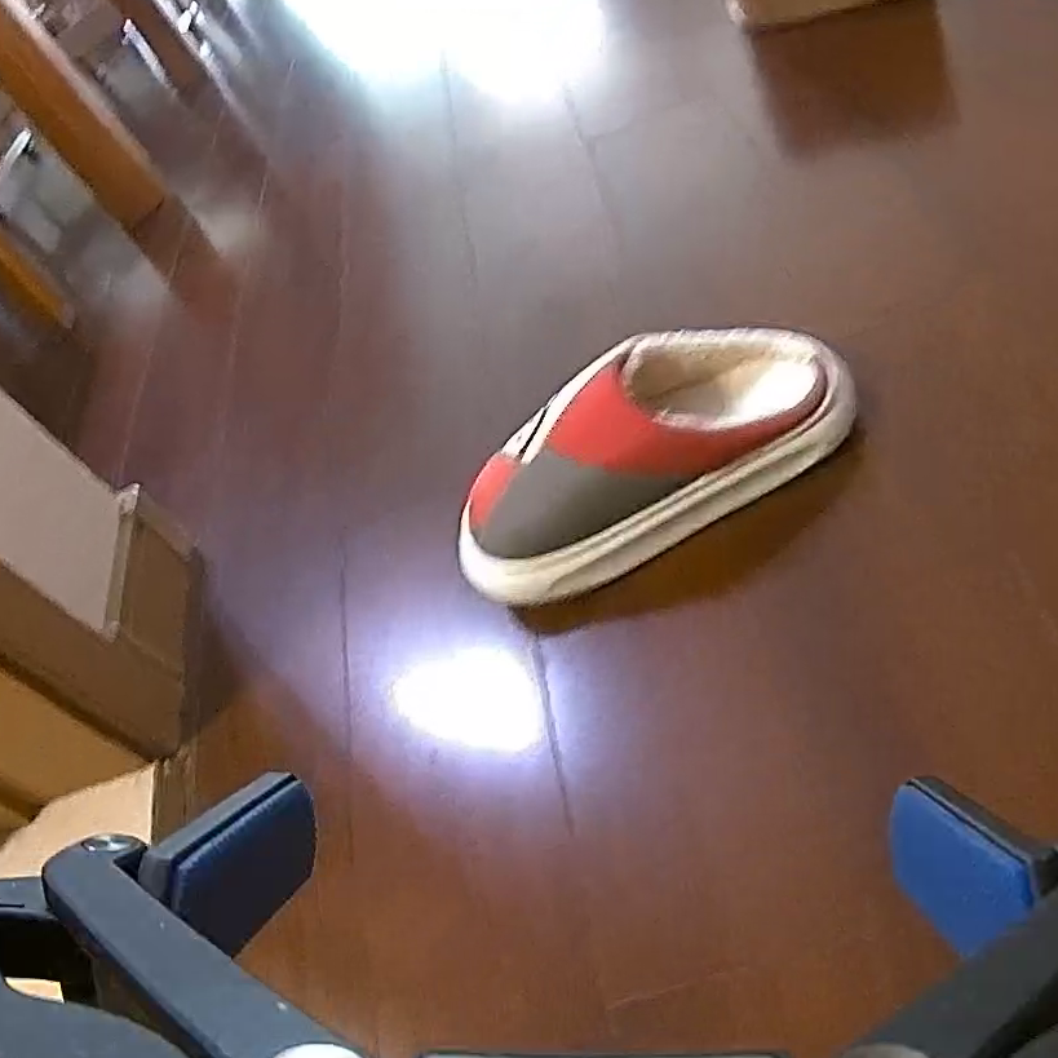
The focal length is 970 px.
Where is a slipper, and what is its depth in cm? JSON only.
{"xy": [678, 428], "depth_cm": 55.4}
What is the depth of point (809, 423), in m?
0.579
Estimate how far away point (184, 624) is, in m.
0.740
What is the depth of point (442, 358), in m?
0.799
